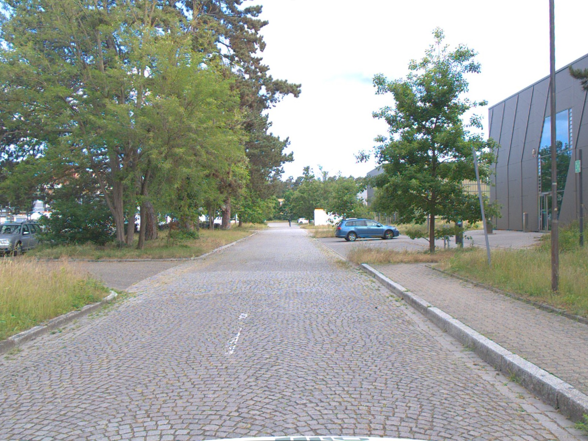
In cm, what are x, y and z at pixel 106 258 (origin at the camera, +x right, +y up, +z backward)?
(-750, -146, -2369)

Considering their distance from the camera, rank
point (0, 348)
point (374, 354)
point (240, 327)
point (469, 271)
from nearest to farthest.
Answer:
point (374, 354)
point (0, 348)
point (240, 327)
point (469, 271)

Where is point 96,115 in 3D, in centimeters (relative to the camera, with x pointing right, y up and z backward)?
(-817, 414, -2449)

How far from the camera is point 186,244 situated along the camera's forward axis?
103ft

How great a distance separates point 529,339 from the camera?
23.6ft

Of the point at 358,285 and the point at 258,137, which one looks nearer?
the point at 358,285

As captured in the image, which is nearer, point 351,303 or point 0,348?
point 0,348

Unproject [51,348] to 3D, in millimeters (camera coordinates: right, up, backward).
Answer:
(-3190, -1601, -7788)

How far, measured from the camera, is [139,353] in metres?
7.11

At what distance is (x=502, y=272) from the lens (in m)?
11.7

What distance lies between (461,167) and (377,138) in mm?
2970

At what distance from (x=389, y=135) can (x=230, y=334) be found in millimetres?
12619

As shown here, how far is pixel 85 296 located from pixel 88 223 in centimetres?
1521

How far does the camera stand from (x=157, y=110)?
2316 centimetres

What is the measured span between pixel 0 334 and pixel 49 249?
1888cm

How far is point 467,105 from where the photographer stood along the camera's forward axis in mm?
20900

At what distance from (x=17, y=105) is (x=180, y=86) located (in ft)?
30.0

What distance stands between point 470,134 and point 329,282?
1001 centimetres

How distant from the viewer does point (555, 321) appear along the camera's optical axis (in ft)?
27.0

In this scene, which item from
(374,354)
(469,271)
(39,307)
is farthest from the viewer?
(469,271)

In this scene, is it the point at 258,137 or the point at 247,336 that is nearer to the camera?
the point at 247,336

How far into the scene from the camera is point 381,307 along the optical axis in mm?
10656

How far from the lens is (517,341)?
7.02 m
